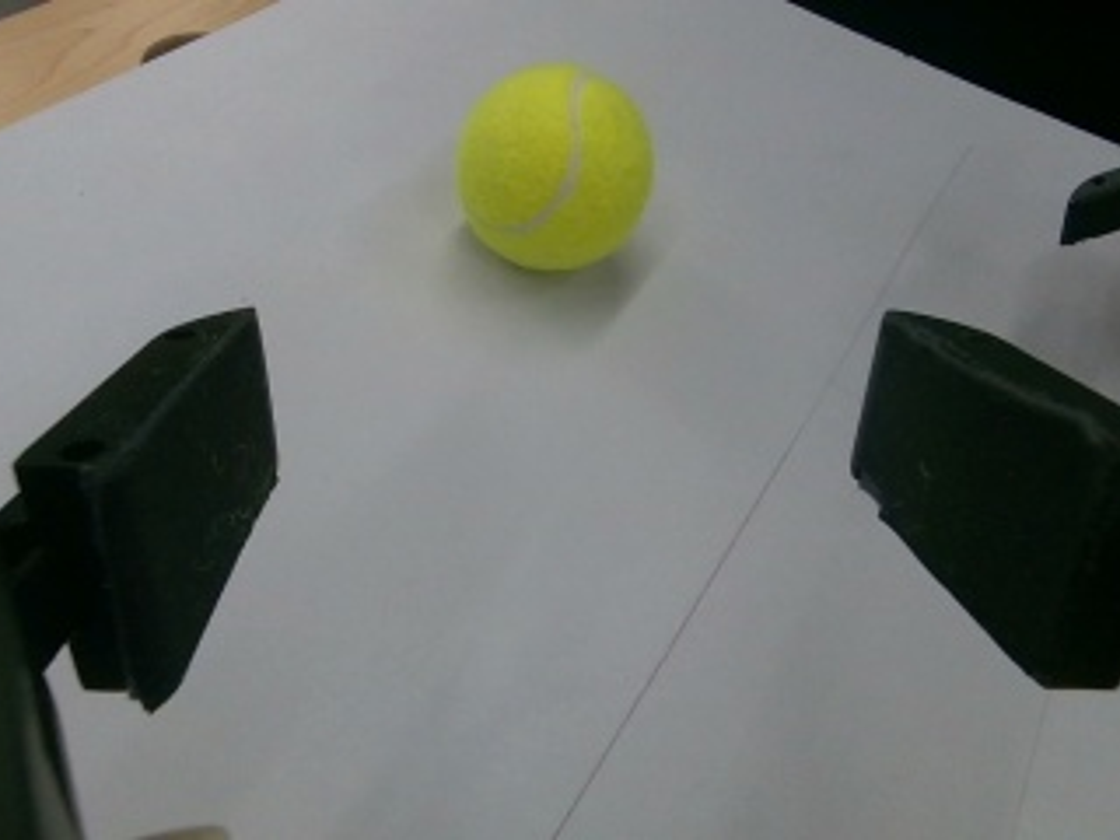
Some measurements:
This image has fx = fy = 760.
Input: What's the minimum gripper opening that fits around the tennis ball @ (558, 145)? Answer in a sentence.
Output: To grasp the tennis ball @ (558, 145), the gripper must open about 6.3 centimetres.
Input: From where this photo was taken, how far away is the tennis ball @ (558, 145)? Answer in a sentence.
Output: From the viewpoint of this photo, the tennis ball @ (558, 145) is 23.0 centimetres away.
